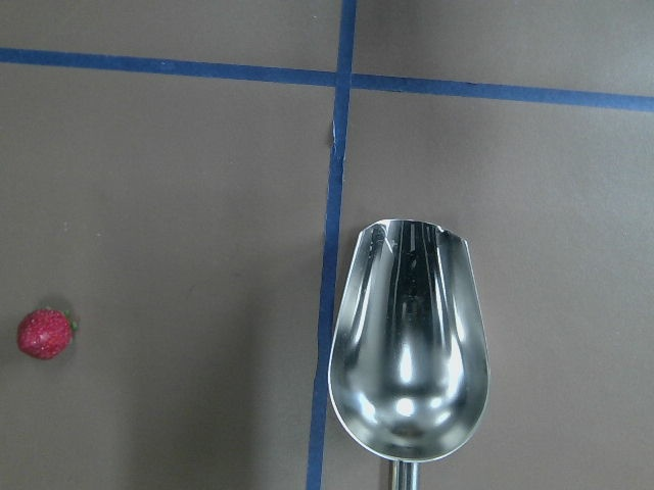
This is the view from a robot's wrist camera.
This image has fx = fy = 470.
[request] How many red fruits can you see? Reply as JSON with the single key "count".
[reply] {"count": 1}
[request] Please tell me the depth of the metal scoop at [410, 346] as seen from the camera. Answer in centimeters. Roughly is fine.
[reply] 30 cm
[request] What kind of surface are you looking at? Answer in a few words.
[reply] Grey surface with blue lines
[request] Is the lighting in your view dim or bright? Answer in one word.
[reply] Dim
[request] How much distance separates the camera from the strawberry at [45, 334]? Answer in centimeters. Roughly is fine.
[reply] 30 cm
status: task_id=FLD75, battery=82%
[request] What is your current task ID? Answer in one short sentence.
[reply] My task ID is FLD75.
[request] What is the distance between the surface at [3, 436] and the strawberry at [45, 334], measured point to point? Answer in centimeters. Roughly is fine.
[reply] 9 cm
